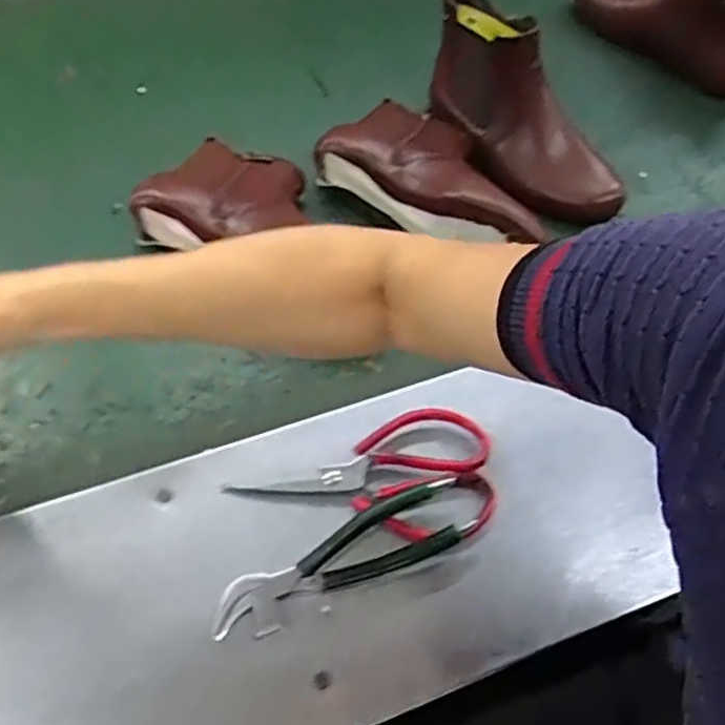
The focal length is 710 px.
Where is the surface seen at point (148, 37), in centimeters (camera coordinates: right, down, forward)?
(-33.3, -50.7, 112.4)

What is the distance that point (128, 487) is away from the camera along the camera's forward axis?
0.543m

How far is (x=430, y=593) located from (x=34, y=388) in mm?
384

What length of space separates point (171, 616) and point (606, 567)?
1.050 ft

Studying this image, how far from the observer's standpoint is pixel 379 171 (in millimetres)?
712

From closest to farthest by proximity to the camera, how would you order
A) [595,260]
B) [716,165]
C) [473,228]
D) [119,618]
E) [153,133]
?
[595,260] → [119,618] → [473,228] → [716,165] → [153,133]

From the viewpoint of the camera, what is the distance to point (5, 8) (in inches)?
40.11

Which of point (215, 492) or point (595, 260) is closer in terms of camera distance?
point (595, 260)

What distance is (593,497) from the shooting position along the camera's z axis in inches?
21.32

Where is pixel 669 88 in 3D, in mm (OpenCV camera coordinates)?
(393, -349, 899)

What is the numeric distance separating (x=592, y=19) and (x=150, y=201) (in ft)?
2.218

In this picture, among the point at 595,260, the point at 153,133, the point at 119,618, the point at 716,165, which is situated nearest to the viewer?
the point at 595,260

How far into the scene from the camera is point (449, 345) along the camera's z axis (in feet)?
1.242

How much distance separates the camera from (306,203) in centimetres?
78.1

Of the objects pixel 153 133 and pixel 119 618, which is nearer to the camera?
pixel 119 618

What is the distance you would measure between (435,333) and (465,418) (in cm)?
20.2

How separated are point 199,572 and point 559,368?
34.6cm

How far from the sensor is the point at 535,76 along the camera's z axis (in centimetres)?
73.3

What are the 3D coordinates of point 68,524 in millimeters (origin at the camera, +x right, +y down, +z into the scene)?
(-218, 121, 530)

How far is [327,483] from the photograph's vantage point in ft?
1.797

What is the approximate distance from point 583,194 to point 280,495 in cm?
44.0

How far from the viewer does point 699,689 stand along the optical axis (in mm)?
259

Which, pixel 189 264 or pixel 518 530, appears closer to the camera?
pixel 189 264
